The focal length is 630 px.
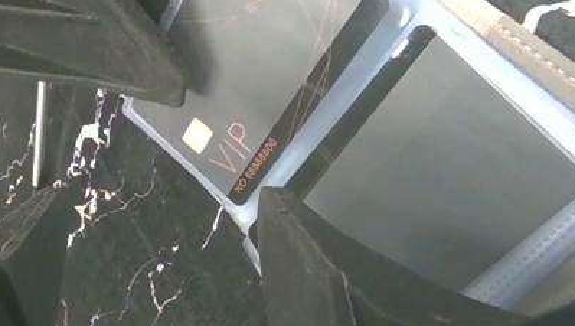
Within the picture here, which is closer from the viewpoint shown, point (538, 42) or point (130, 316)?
point (538, 42)

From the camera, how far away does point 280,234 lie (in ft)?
0.402

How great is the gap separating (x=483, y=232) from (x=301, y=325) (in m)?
0.073

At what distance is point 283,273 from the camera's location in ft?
0.399

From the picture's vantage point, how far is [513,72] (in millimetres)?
159

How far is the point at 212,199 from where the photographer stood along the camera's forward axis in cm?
23.0

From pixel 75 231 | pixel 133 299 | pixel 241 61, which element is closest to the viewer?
pixel 241 61

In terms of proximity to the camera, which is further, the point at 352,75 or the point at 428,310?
the point at 352,75

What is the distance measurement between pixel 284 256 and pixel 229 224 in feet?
0.355

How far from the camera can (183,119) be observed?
208 millimetres

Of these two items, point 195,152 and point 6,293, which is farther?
point 195,152

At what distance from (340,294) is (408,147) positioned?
9.0 centimetres

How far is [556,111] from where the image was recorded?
6.07 inches

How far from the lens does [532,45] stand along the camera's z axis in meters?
0.159

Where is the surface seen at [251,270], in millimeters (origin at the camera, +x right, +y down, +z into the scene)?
(-13, 37, 220)

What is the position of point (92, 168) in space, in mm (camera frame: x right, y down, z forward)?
(-89, 3, 278)

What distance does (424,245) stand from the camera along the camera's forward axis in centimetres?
17.2

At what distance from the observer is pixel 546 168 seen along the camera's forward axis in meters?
0.153

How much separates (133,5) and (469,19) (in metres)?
0.090

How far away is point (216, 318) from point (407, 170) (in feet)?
0.327

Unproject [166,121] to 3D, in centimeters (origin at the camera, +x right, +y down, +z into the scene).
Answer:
(-4.2, -1.4, 21.3)

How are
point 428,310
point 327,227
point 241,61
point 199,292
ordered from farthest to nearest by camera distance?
point 199,292 → point 241,61 → point 327,227 → point 428,310

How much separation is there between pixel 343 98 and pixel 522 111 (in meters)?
0.045
